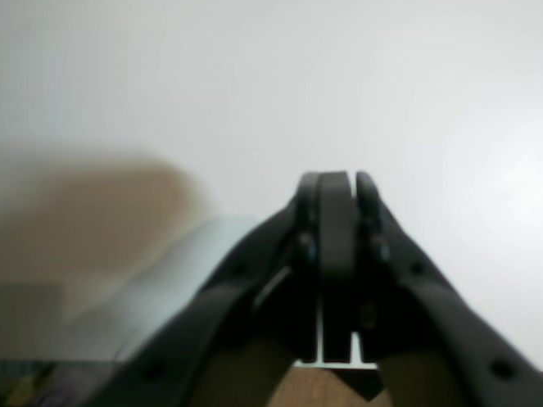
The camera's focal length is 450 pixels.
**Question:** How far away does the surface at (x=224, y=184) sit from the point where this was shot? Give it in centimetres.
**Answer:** About 16.3 cm from the camera.

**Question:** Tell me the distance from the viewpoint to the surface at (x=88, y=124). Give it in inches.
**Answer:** That's 6.4 in.

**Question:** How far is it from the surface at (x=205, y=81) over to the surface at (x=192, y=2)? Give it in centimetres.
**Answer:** Approximately 2.7 cm.

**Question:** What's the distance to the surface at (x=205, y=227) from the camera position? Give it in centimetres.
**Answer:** It's roughly 16.4 cm from the lens.

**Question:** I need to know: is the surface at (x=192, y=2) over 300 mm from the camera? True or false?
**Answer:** False.

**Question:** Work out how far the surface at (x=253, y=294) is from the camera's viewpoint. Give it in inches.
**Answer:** Roughly 3.2 in from the viewpoint.

